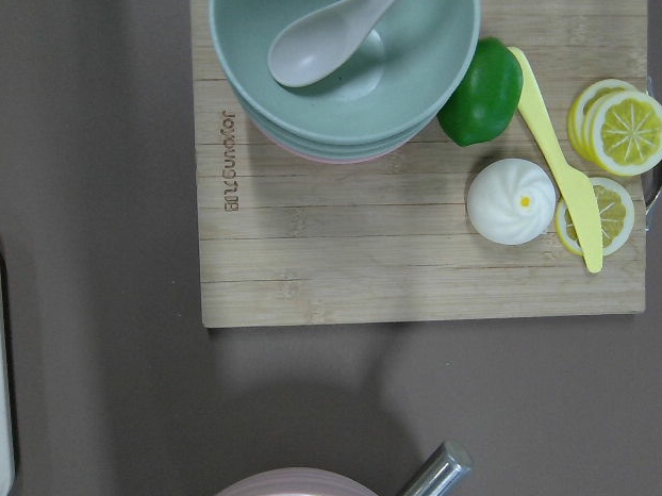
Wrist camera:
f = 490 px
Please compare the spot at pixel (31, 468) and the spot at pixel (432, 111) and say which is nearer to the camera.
The spot at pixel (432, 111)
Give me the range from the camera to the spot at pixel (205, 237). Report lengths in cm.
About 35.1 cm
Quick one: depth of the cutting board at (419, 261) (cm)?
About 35.8 cm
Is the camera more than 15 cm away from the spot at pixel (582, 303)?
Yes
